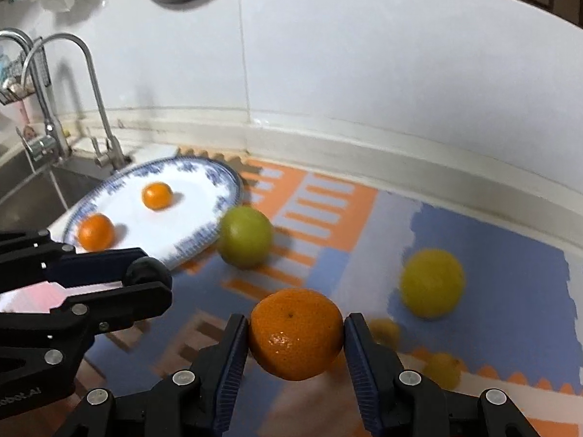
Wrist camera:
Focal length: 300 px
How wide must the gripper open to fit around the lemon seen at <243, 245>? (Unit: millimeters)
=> 42 millimeters
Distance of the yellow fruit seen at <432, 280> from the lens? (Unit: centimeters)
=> 18.4 centimeters
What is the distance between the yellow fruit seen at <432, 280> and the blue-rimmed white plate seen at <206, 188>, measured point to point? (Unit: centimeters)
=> 25.7 centimeters
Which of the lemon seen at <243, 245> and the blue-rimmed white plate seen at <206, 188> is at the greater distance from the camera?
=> the blue-rimmed white plate
